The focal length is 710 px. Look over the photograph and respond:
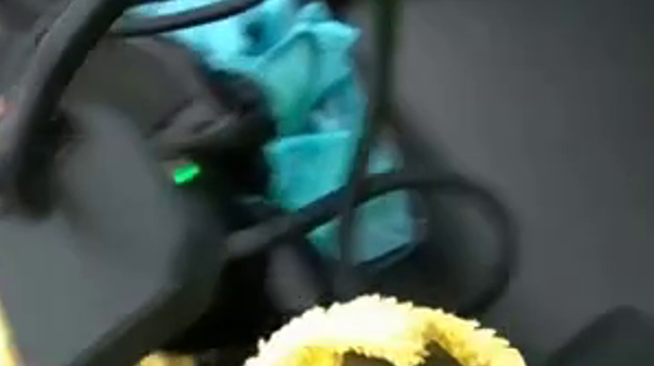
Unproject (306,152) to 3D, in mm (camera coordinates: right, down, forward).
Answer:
(-12, -17, 429)

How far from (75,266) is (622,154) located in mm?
350

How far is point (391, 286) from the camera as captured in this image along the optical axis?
469 mm

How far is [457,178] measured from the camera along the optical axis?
48.1cm

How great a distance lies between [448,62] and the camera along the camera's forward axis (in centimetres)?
53.5

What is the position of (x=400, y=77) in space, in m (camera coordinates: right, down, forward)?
(0.056, -0.079, 0.553)

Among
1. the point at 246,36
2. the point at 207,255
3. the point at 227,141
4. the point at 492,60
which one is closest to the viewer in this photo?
the point at 207,255

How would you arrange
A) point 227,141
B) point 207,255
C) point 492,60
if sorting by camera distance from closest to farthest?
point 207,255 < point 227,141 < point 492,60

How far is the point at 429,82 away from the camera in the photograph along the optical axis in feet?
1.75

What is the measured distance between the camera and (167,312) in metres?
0.17

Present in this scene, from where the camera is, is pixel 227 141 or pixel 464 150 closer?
pixel 227 141

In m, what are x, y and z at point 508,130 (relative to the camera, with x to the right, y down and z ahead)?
(0.121, -0.034, 0.478)

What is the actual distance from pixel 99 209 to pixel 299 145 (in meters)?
0.26

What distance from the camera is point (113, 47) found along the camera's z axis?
26.8cm

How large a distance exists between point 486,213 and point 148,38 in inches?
10.30

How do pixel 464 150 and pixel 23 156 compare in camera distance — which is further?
pixel 464 150

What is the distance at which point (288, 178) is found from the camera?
417 mm

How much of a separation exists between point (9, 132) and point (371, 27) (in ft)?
1.45

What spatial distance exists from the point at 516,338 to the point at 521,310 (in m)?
0.02

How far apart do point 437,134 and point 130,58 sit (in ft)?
0.93

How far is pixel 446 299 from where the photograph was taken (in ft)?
1.45

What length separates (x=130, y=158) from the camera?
176 mm

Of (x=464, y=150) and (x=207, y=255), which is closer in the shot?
(x=207, y=255)
